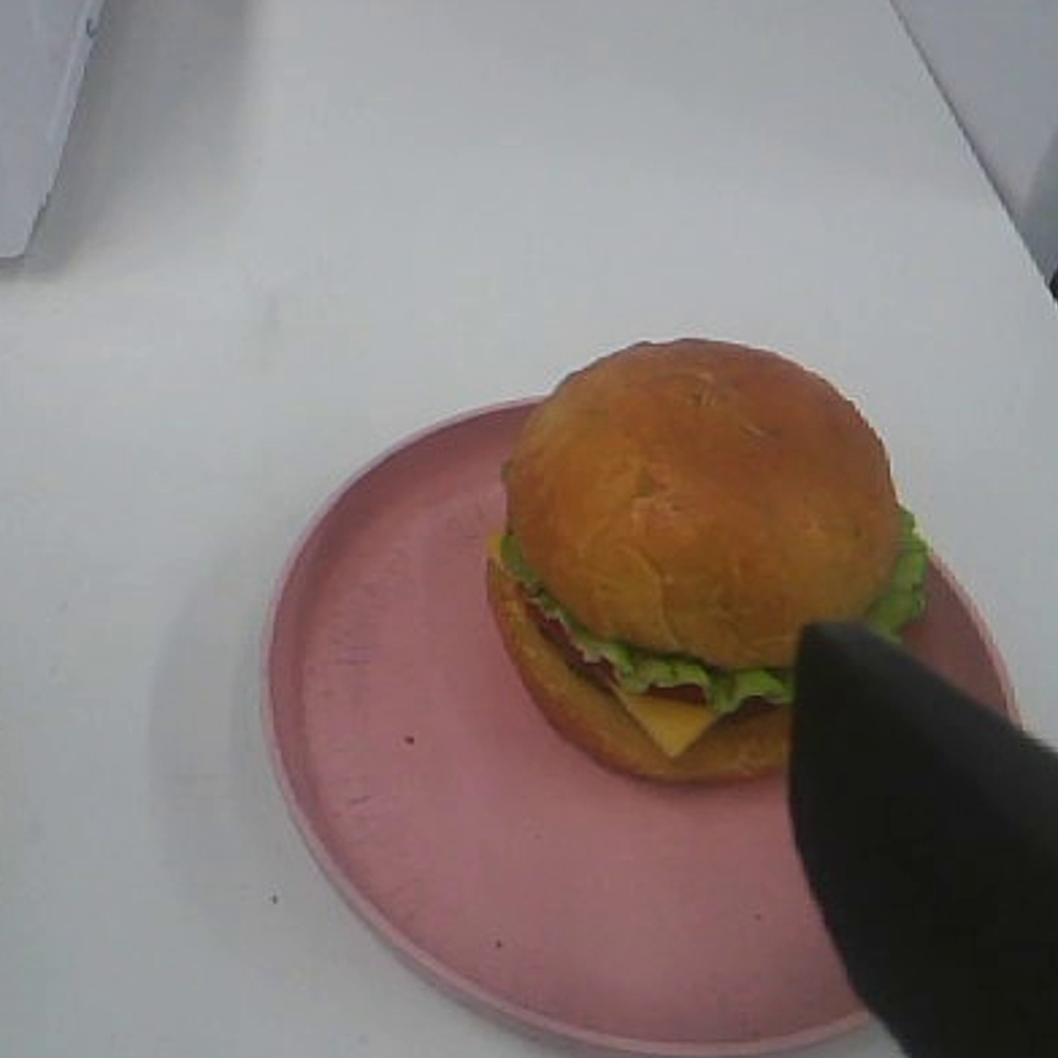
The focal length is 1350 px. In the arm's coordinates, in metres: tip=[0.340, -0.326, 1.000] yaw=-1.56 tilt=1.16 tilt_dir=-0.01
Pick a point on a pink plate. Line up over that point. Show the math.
Pink plate: pixel (399, 783)
Where the gripper would land: below the picture
Error right in the picture ~ 0.023 m
Error up in the picture ~ 0.137 m
Picture right, in the arm's axes = (cos(yaw), sin(yaw)) = (cos(-1.56), sin(-1.56)) = (0.011, -1.000)
Picture up, in the arm's axes = (-sin(yaw), cos(yaw)) = (1.000, 0.011)
Move = error right * picture right + error up * picture up = 0.023 * (0.011, -1.000) + 0.137 * (1.000, 0.011) = (0.137, -0.021) m
Target = tip + move = (0.340, -0.326) + (0.137, -0.021) = (0.477, -0.347) m
Distance to move = sqrt(0.137**2 + (-0.021)**2) = 0.139 m
Already lined up (within 0.02 m)? 0.139 >= 0.02, so no
